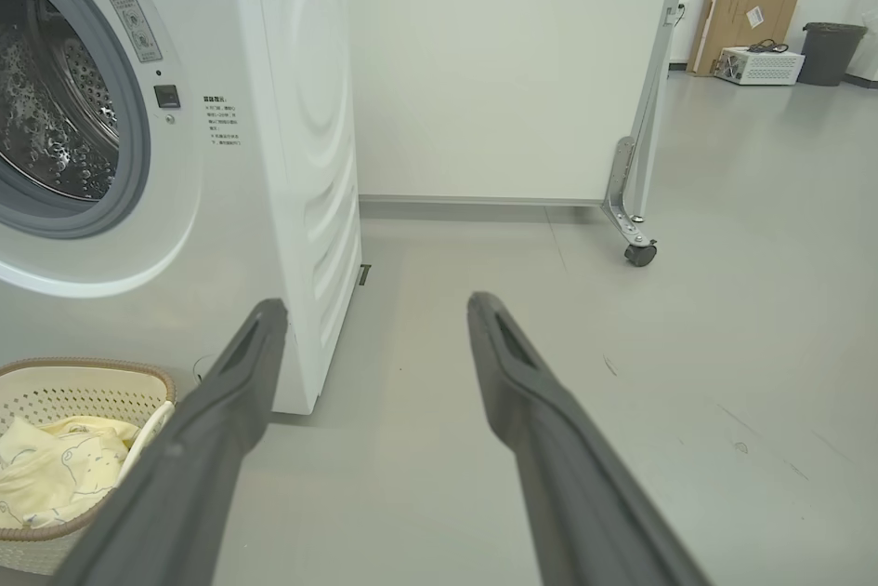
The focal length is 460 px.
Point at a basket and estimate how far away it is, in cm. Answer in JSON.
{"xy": [27, 372], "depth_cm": 61.3}
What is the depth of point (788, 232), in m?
1.10
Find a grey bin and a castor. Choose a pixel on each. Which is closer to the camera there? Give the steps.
Grey bin: pixel (831, 52), depth ≈ 238.2 cm
Castor: pixel (640, 253), depth ≈ 98.9 cm
Depths: 98.9 < 238.2
Closer: castor
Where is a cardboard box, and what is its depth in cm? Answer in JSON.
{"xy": [752, 0], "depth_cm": 243.4}
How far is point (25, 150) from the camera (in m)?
0.66
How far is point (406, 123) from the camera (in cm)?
106.8
